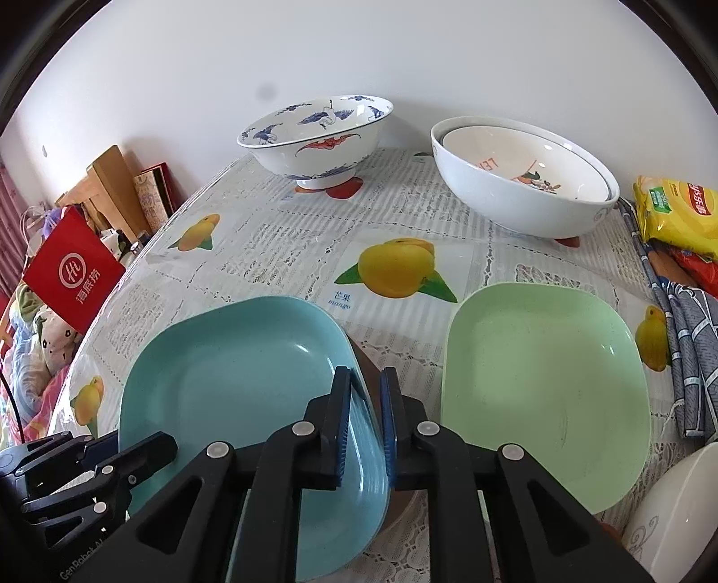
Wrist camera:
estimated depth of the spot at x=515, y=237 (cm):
22.1
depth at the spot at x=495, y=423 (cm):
13.7
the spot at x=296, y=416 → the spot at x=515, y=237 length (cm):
22.8
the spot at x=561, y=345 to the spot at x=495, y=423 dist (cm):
7.6
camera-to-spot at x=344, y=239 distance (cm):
23.6
